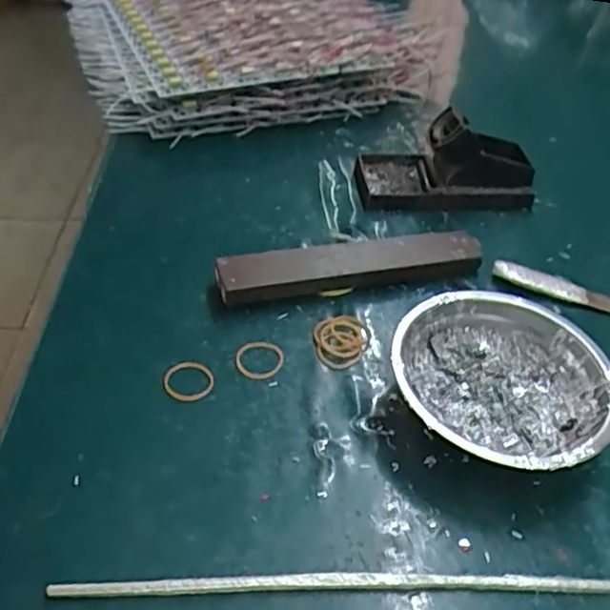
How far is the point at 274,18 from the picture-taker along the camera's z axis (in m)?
0.685

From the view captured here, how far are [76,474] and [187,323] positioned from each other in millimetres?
123

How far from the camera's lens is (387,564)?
30.8 centimetres

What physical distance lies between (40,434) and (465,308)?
0.270 m

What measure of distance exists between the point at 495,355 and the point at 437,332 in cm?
4.2

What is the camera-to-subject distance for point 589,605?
302mm

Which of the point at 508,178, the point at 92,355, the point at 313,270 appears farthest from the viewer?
the point at 508,178

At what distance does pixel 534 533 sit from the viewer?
0.328m

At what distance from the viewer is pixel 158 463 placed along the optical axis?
34.8 centimetres

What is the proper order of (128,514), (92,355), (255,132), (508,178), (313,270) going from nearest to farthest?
1. (128,514)
2. (92,355)
3. (313,270)
4. (508,178)
5. (255,132)

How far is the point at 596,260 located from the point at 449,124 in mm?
164

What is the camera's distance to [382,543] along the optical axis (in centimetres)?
31.8

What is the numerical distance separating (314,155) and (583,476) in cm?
36.6

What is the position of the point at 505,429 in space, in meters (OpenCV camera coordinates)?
(0.117, 0.073, 0.364)

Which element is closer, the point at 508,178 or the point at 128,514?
the point at 128,514

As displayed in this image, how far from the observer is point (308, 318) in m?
0.432

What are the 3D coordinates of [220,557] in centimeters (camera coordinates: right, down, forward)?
(-4.2, 12.5, 30.8)

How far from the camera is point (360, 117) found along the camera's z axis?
0.657m

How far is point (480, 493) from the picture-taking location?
34.3 centimetres

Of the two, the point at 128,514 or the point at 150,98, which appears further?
the point at 150,98

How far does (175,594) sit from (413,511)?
0.419 ft

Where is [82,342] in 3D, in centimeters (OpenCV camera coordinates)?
(-14.3, 2.4, 40.1)

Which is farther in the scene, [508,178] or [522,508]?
[508,178]
